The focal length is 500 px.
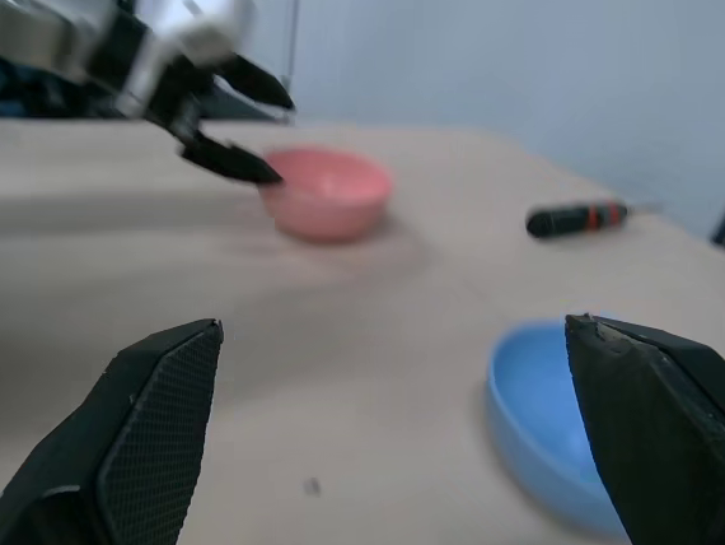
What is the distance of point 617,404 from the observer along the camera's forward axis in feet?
0.261

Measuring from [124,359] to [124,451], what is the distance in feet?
0.069

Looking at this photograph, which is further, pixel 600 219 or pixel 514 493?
pixel 600 219

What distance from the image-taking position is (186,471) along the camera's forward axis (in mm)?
78

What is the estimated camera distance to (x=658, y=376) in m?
0.071

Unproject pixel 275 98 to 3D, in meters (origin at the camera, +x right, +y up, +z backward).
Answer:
(-0.067, 0.133, -0.383)

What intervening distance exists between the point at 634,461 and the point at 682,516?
0.40 inches

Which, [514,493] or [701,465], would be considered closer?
[701,465]

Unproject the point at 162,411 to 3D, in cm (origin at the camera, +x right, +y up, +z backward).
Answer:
(-2.8, -2.0, -6.9)

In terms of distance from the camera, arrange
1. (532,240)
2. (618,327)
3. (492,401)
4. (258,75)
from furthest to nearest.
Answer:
1. (532,240)
2. (258,75)
3. (492,401)
4. (618,327)

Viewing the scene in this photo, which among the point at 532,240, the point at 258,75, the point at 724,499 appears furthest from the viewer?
the point at 532,240

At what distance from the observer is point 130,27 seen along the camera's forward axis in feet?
0.980

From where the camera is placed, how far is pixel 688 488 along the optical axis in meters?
0.064

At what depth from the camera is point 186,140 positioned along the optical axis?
0.344 meters

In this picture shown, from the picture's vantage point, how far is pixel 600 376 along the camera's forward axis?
0.281ft

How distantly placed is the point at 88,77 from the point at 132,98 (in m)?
0.029

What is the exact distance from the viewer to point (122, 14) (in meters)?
0.297

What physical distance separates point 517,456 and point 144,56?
12.00 inches

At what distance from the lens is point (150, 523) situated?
64mm

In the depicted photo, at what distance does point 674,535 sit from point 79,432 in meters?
0.078

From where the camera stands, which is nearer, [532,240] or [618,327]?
[618,327]

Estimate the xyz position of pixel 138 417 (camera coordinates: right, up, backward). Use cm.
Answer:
(-2.9, -1.9, -6.3)

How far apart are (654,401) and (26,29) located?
13.30 inches
